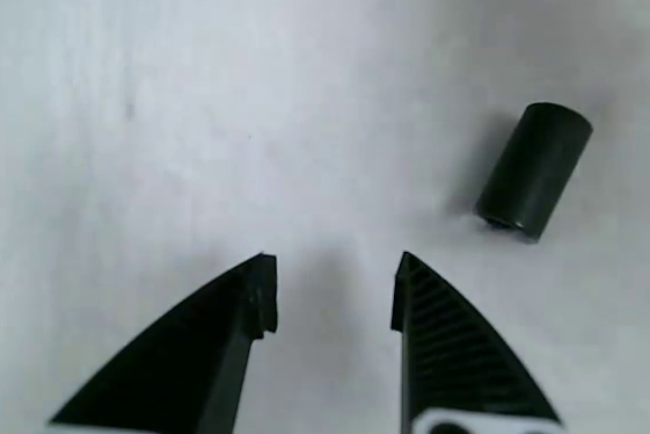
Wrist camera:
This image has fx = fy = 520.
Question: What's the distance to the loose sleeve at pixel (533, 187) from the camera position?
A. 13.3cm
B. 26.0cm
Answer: A. 13.3cm

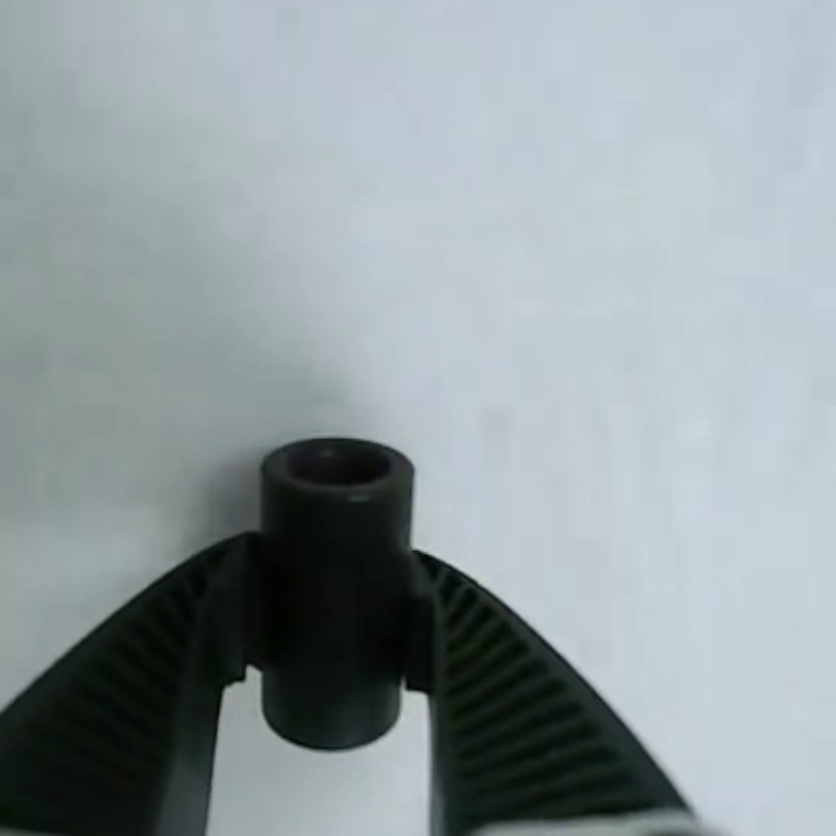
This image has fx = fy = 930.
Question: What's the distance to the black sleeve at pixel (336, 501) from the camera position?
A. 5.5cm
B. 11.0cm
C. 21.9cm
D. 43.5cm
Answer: B. 11.0cm

